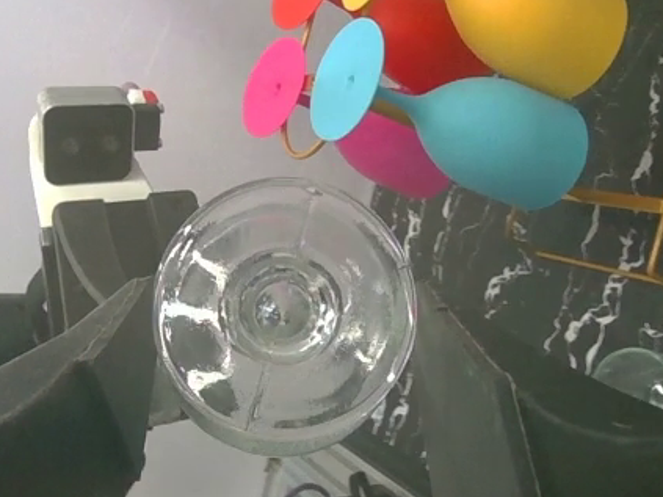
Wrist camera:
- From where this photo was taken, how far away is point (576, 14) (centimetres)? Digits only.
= 42.0
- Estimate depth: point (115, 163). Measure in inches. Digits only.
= 12.6
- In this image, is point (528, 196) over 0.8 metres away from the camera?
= no
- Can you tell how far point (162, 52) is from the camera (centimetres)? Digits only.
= 80.9
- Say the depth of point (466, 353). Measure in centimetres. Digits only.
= 10.1
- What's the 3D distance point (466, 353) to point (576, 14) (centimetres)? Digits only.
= 38.1
